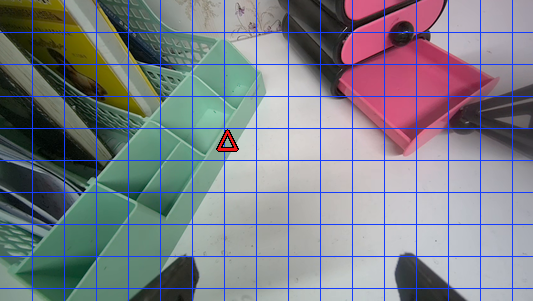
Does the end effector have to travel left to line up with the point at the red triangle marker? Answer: yep
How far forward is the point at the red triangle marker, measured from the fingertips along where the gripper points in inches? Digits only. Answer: 8.5
